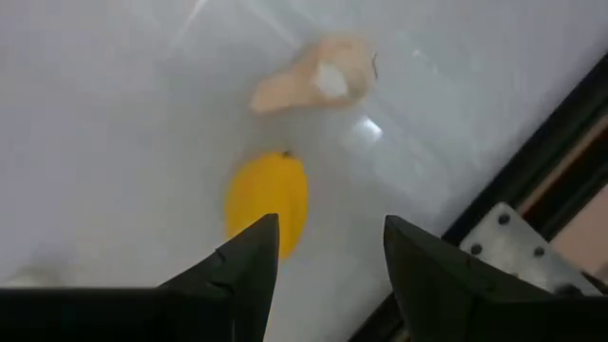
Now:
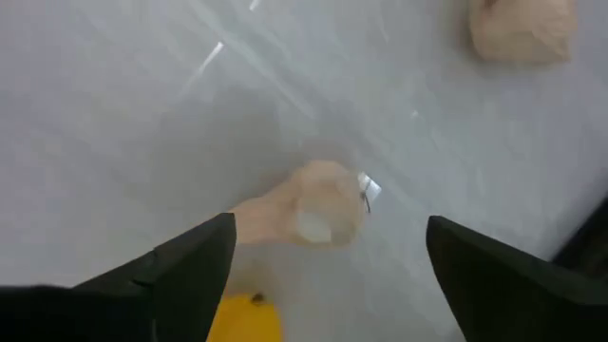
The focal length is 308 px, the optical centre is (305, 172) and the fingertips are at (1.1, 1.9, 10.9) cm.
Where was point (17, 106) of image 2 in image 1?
out of view
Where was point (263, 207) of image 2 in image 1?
[282, 81]
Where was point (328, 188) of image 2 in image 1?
[345, 47]
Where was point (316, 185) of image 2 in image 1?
[334, 46]
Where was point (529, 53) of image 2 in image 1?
out of view
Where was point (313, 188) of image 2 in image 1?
[332, 49]
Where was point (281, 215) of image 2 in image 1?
[303, 78]
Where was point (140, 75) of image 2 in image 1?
out of view
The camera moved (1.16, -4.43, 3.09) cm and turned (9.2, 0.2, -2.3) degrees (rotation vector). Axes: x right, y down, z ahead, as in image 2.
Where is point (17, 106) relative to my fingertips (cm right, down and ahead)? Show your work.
In image 1: out of view, so can't triangulate
Estimated depth ~ 13.3 cm
Right of the camera ~ -12.6 cm
Down from the camera ~ -2.9 cm
Offset = (right, down, depth) - fingertips = (-12.6, -2.9, 13.3) - (1.1, 1.9, 10.9) = (-13.7, -4.8, 2.4) cm
Between the fingers? no
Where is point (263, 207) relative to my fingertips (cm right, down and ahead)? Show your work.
In image 1: (282, 81)
Lens distortion: small
Corrected for the turn = (282, 81) rotated by (-9.2, -0.2, 2.3) degrees = (284, 132)
Shift in y = 132 - 207 = -75 px
Pixels from centre = 132 - 172 = -40 px
Depth = (focal length * move down - pixels from centre * move ahead) / shift = (308 * (-4.43) - (-40) * 3.09) / (-75) = (-1364.44 - (-123.6)) / (-75) = -1240.84 / (-75) = 16.5 cm
Right of the camera = (x - centre x) * depth / focal length = (263 - 305) * 16.5 / 308 = -2.2 cm
Down from the camera = (y - centre y) * depth / focal length = (207 - 172) * 16.5 / 308 = 1.9 cm
Offset = (right, down, depth) - fingertips = (-2.2, 1.9, 16.5) - (1.1, 1.9, 10.9) = (-3.3, 0.0, 5.6) cm
Between the fingers? no
